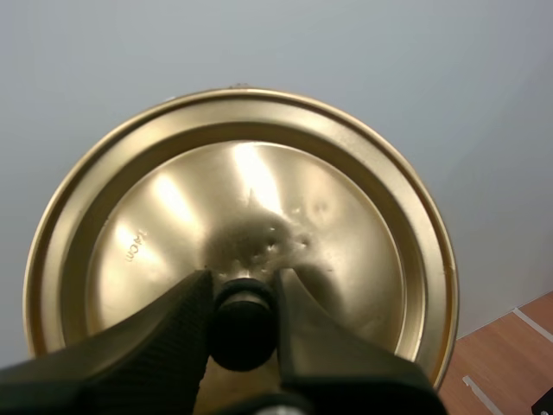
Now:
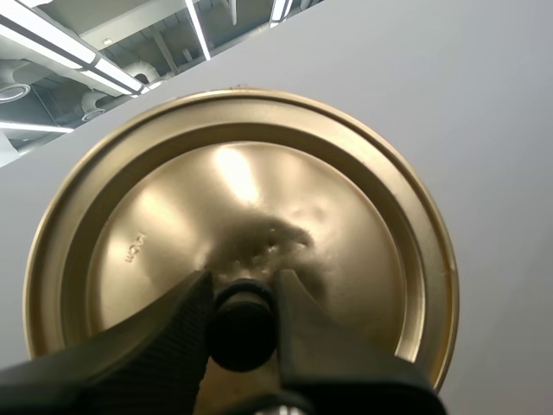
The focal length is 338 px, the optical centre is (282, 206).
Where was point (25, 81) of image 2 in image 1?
out of view
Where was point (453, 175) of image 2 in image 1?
[404, 33]
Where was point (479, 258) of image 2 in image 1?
[407, 156]
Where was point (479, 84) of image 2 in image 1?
out of view
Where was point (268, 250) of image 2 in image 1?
moved
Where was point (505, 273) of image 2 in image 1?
[428, 179]
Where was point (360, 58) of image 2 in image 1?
out of view
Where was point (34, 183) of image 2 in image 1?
out of view
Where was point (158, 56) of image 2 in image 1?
out of view
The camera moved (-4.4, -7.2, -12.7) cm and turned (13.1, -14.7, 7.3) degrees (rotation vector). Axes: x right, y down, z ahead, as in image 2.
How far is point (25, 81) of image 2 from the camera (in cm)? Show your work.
Match in image 1: out of view, so can't triangulate
Depth ≈ 301.3 cm
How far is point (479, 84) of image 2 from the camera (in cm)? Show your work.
Match in image 1: out of view, so can't triangulate
Depth ≈ 42.0 cm
